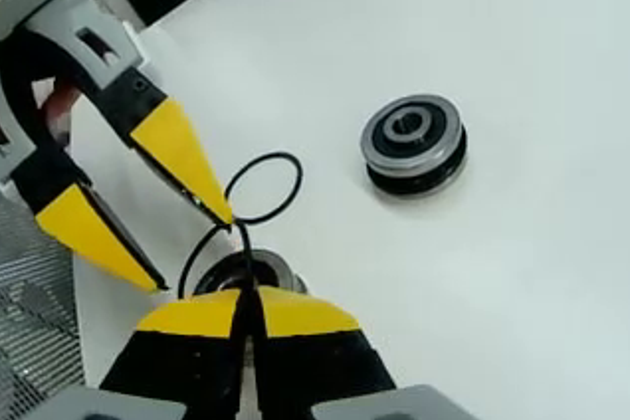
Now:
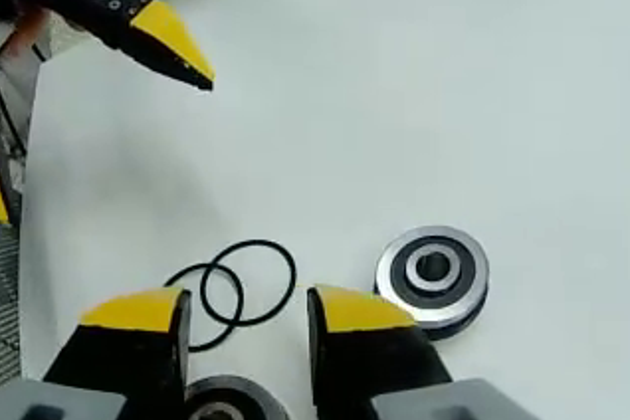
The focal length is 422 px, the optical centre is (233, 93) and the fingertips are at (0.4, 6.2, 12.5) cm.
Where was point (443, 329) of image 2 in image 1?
[423, 177]
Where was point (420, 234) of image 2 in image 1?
[396, 105]
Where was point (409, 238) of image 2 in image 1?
[385, 110]
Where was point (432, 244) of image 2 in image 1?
[406, 108]
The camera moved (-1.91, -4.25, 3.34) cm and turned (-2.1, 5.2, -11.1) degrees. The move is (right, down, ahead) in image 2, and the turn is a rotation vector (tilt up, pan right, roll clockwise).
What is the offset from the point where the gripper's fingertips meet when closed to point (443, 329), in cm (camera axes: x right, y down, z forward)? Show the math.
Same point in image 1: (423, 177)
Lens distortion: too large to triangulate
Depth ≈ 11.2 cm
Right of the camera ≈ 7.0 cm
Down from the camera ≈ 7.9 cm
Offset = (right, down, depth) - fingertips = (7.0, 7.9, 11.2) - (0.4, 6.2, 12.5) = (6.6, 1.7, -1.3) cm
Would the fingertips close on that exact spot? no
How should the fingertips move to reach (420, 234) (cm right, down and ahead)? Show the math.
Same point in image 1: (396, 105)
Lens distortion: too large to triangulate
Depth ≈ 14.0 cm
Right of the camera ≈ 7.0 cm
Down from the camera ≈ 5.3 cm
Offset = (right, down, depth) - fingertips = (7.0, 5.3, 14.0) - (0.4, 6.2, 12.5) = (6.6, -0.9, 1.5) cm
Would the fingertips close on that exact spot? no
